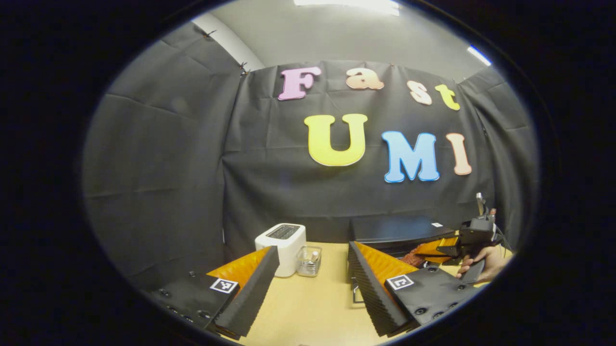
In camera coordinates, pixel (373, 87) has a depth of 81.4 cm.
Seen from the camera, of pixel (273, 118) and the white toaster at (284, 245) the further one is pixel (273, 118).
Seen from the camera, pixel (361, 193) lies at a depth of 75.5 cm.
